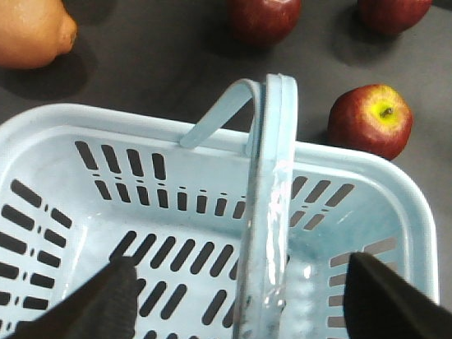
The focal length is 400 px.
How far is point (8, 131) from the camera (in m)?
0.24
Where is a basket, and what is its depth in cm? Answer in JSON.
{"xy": [93, 184], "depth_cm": 31.6}
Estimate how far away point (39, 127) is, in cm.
24.7
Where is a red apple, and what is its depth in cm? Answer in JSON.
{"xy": [259, 22], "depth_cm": 40.3}
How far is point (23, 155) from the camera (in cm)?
24.1
